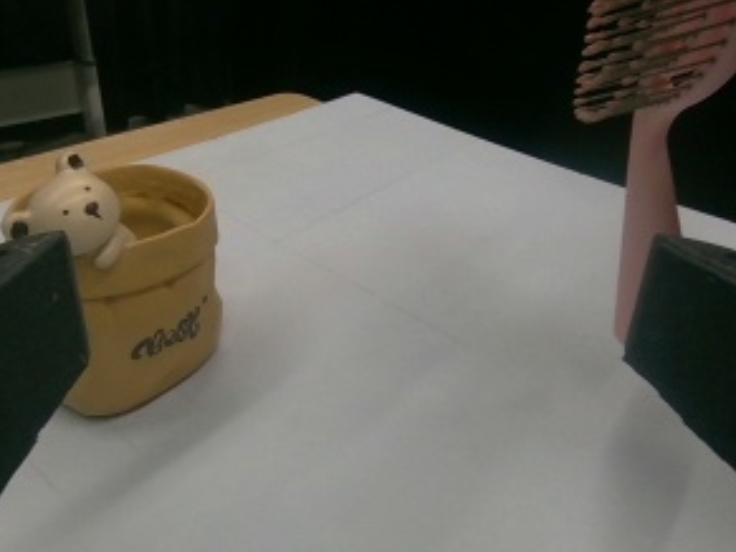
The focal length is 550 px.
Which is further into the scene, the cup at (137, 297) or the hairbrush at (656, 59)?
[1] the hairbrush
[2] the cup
[2]
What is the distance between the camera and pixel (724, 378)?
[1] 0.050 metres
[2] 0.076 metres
[2]
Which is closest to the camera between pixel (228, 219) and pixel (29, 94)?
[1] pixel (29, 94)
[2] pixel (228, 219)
[2]
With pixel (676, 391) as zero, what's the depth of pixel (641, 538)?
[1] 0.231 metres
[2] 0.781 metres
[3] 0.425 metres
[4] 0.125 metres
[4]
